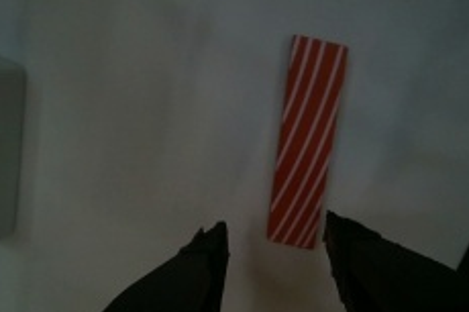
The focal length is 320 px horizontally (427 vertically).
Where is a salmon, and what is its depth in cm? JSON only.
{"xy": [315, 139], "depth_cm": 15.4}
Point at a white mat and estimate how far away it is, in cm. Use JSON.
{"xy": [141, 58], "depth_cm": 15.4}
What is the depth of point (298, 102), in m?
0.15
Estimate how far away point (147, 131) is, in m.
0.16
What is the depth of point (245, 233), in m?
0.17
